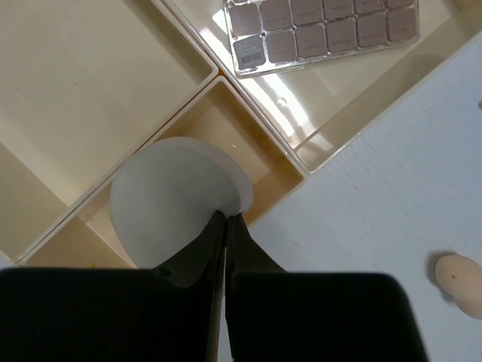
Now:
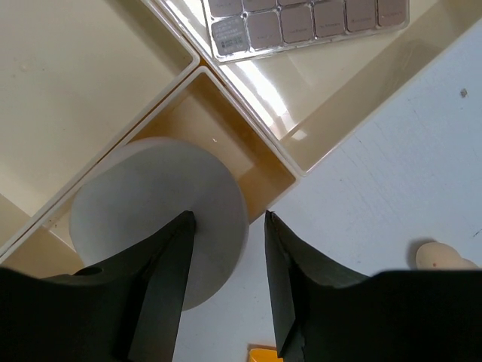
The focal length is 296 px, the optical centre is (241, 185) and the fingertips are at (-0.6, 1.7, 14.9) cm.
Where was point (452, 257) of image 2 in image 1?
[473, 270]
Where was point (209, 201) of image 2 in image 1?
[228, 200]
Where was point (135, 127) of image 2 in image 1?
[162, 128]
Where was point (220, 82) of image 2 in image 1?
[235, 90]
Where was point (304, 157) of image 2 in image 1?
[312, 159]
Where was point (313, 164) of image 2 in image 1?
[320, 164]
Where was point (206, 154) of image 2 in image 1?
[223, 154]
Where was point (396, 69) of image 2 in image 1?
[408, 78]
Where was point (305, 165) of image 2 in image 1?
[312, 165]
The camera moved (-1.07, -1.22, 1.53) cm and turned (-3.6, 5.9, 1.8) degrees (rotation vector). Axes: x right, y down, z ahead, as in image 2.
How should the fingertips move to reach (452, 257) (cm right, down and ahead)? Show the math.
Match in image 1: (473, 270)
Lens distortion: small
Without the rotation = (473, 270) rotated by (3.6, -5.9, -1.8) degrees = (426, 239)
Disparity in x = 426 - 452 = -26 px
Pixels from centre = 426 - 241 = 185 px
Depth = (focal length * move right - pixels from centre * move ahead) / disparity = (296 * (-1.07) - 185 * 1.53) / (-26) = (-316.72 - 283.05) / (-26) = -599.77 / (-26) = 23.1 cm
Right of the camera ≈ 16.7 cm
Down from the camera ≈ 5.7 cm
From the fingertips = (right, down, depth) - fingertips = (16.7, 5.7, 23.1) - (-0.6, 1.7, 14.9) = (17.3, 4.0, 8.2) cm
Between the fingers? no
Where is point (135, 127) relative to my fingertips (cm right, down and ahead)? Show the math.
Match in image 1: (162, 128)
Lens distortion: small
Without the rotation = (162, 128) rotated by (3.6, -5.9, -1.8) degrees = (125, 109)
Disparity in y = 109 - 127 = -18 px
Pixels from centre = 109 - 185 = -76 px
Depth = (focal length * move down - pixels from centre * move ahead) / disparity = (296 * (-1.22) - (-76) * 1.53) / (-18) = (-361.12 - (-116.28)) / (-18) = -244.84 / (-18) = 13.6 cm
Right of the camera = (x - centre x) * depth / focal length = (135 - 241) * 13.6 / 296 = -4.9 cm
Down from the camera = (y - centre y) * depth / focal length = (127 - 185) * 13.6 / 296 = -2.7 cm
From the fingertips = (right, down, depth) - fingertips = (-4.9, -2.7, 13.6) - (-0.6, 1.7, 14.9) = (-4.3, -4.4, -1.3) cm
Between the fingers? no
